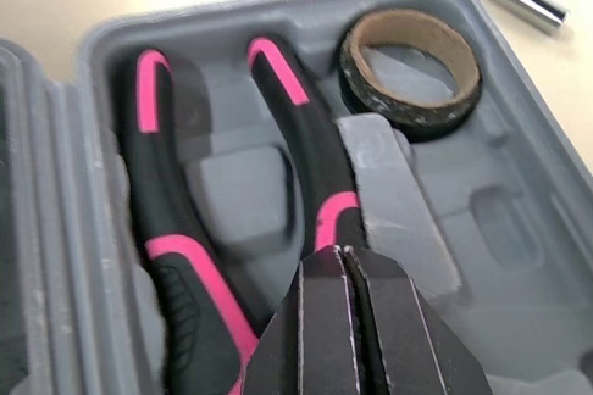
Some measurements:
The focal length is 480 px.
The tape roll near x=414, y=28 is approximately 4.1 centimeters in width.
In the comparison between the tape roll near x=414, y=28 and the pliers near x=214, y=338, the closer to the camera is the pliers.
